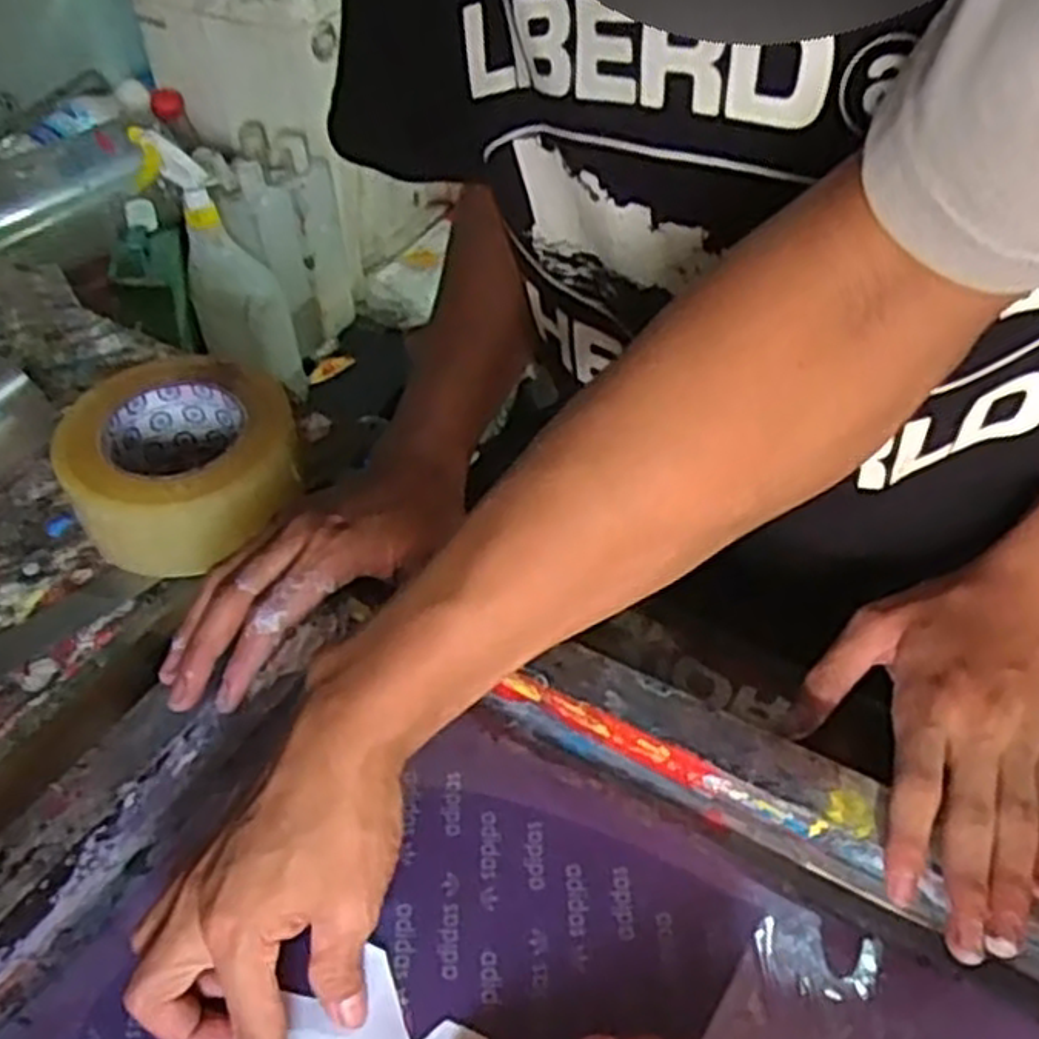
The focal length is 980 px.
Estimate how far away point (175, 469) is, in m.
0.51
